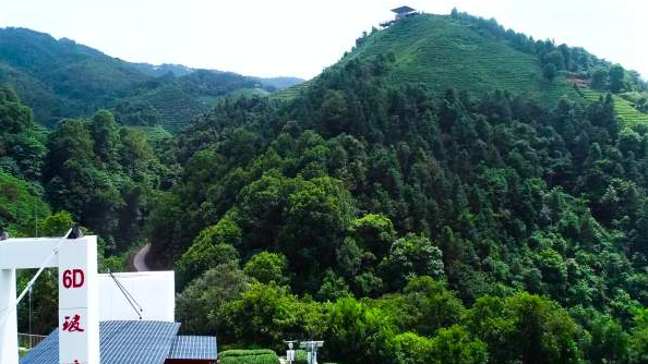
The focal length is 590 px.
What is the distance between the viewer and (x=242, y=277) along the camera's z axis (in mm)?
28871

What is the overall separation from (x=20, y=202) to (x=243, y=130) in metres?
18.4

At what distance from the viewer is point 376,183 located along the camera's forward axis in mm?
41750

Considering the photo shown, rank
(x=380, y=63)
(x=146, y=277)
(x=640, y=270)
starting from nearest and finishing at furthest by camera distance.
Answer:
1. (x=146, y=277)
2. (x=640, y=270)
3. (x=380, y=63)

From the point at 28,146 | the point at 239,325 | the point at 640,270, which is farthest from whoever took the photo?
the point at 28,146

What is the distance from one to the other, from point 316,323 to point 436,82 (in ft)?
149

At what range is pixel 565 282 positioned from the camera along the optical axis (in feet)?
129

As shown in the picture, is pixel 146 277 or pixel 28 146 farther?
pixel 28 146

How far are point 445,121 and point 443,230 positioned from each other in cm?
1559

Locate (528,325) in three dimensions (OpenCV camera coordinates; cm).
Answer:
(980, 688, 2826)

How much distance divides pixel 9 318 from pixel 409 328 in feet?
75.2

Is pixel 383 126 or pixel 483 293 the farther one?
pixel 383 126

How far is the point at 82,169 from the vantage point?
51.7 meters

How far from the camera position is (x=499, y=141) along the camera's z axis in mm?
50805

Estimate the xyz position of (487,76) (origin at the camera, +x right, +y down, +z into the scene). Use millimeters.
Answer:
(19006, -12271, 68418)

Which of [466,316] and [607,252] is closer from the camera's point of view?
[466,316]

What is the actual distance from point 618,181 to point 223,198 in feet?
104

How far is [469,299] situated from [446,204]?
26.5 ft

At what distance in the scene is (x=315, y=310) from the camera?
86.9ft

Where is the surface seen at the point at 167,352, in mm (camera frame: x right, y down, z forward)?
(-4059, 4426, 15219)

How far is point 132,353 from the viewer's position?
15.0 metres

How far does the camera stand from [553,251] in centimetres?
4075

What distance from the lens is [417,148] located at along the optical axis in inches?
1804
